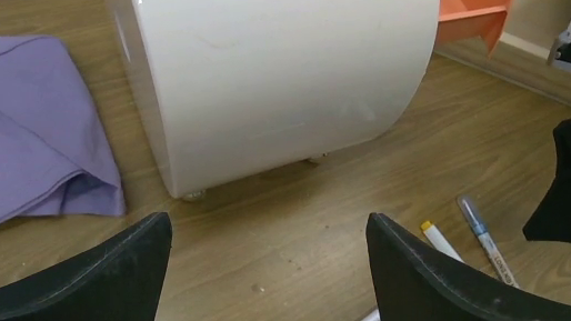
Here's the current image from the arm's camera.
Q: From the jaws, how far left or right is the purple cloth near (18, 141)?
A: 20.9cm left
Q: tcp to the purple cloth near (18, 141) along the approach axis, how far
A: 15.9cm
